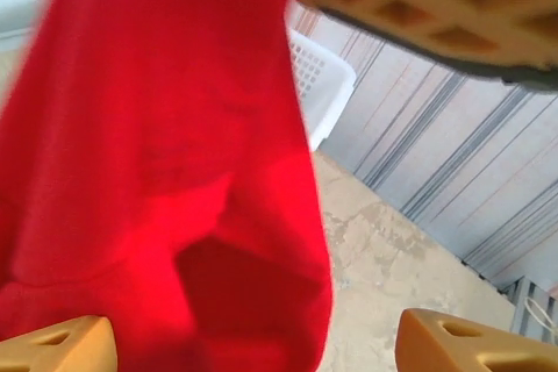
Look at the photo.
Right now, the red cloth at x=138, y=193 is 3.7 centimeters from the gripper tips.
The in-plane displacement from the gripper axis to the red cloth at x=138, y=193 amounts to 2.2 centimeters left and 3.0 centimeters up.
